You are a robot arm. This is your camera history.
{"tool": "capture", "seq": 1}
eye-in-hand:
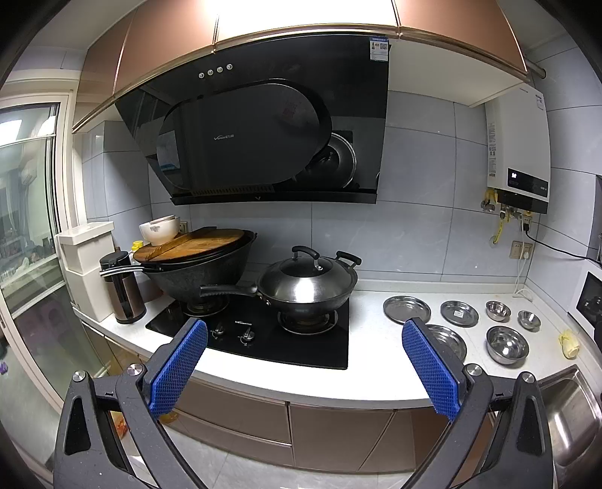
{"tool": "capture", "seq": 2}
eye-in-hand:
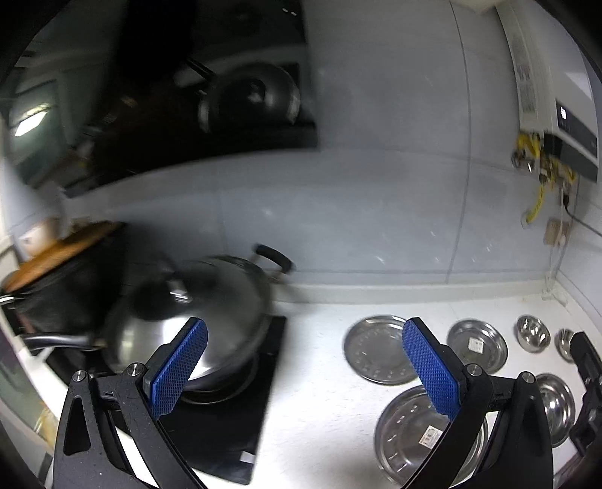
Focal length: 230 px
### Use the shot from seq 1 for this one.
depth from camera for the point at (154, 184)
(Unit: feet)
5.1 feet.

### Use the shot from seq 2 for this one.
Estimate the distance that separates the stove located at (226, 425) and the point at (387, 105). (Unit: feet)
2.3 feet.

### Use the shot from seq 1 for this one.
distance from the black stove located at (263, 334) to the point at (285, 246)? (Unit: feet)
2.1 feet.

